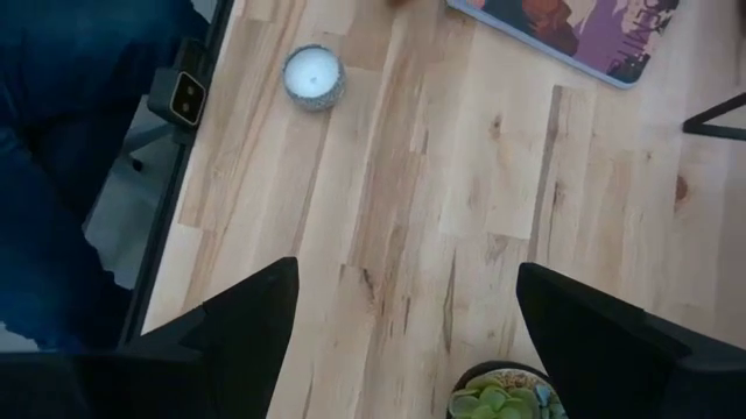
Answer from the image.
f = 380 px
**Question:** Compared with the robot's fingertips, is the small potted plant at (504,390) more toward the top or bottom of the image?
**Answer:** Bottom.

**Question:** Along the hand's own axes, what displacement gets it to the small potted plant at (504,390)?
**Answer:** 8.7 centimeters to the right; 17.2 centimeters down; 12.5 centimeters forward.

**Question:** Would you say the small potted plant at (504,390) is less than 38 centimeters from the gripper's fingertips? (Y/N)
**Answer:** Y.

